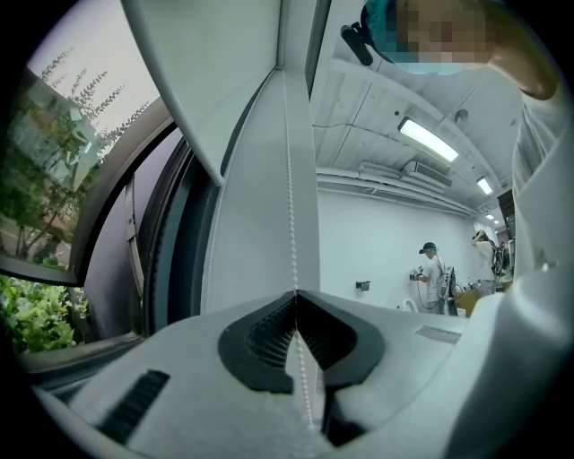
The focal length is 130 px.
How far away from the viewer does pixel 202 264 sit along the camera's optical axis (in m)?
0.23

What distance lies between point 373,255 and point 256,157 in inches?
81.98

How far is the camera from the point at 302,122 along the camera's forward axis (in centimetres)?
38.7

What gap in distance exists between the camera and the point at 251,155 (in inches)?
12.88

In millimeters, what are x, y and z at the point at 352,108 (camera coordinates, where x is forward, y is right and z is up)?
(1100, 676, 1298)

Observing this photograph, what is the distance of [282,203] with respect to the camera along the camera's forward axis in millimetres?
289

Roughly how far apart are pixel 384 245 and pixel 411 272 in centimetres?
73.2

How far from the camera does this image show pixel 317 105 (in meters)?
0.98

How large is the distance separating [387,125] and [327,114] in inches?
30.09

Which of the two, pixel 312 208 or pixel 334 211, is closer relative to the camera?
pixel 312 208

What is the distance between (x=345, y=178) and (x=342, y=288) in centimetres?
150.2

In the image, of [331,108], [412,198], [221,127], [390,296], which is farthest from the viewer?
[412,198]

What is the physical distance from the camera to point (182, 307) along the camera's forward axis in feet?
0.58

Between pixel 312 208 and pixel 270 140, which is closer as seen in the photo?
pixel 312 208

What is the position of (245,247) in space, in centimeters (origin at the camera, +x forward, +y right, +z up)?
(25.5, -8.6, -3.8)

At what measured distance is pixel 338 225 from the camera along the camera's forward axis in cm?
191.1

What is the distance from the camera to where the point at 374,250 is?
1.83m

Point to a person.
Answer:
(429,274)
